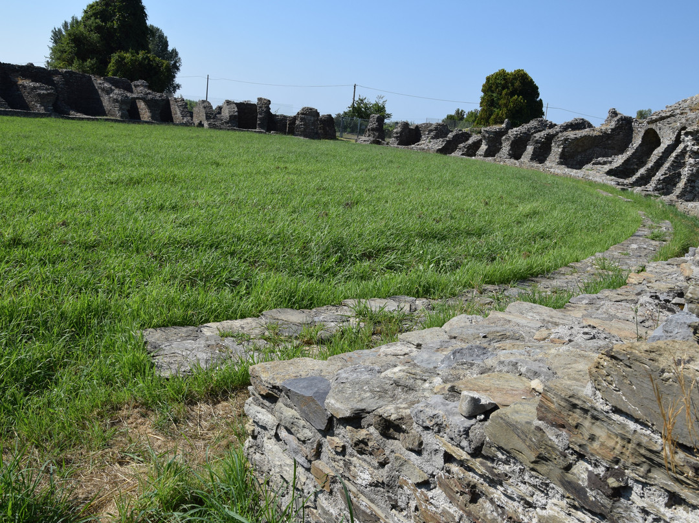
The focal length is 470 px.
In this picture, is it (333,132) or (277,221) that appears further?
(333,132)

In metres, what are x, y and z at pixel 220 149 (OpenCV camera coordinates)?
(-3.64, -3.15, 13.16)

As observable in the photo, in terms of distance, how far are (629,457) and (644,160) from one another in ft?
72.7

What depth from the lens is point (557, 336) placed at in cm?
237

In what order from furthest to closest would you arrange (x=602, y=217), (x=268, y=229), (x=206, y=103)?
(x=206, y=103) → (x=602, y=217) → (x=268, y=229)

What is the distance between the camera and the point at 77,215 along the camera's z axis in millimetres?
4961

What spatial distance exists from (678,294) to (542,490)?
10.3 feet

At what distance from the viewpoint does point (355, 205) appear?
752cm

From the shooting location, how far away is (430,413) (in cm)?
156

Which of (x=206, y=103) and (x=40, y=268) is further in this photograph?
(x=206, y=103)

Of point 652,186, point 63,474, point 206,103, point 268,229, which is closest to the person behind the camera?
point 63,474

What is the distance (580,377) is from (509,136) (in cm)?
2512

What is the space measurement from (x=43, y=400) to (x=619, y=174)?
20.7 meters

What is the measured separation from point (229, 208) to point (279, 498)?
187 inches

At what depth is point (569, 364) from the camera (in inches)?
66.5

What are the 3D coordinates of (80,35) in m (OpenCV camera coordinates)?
(-20.81, -17.50, 36.12)

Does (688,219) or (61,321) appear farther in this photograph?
(688,219)

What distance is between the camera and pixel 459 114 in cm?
6344

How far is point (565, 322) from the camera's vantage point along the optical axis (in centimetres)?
290

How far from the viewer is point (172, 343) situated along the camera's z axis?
9.83ft

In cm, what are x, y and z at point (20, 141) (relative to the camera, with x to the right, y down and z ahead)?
(-707, -258, 1003)

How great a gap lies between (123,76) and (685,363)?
4208 cm

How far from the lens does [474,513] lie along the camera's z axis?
1432 millimetres
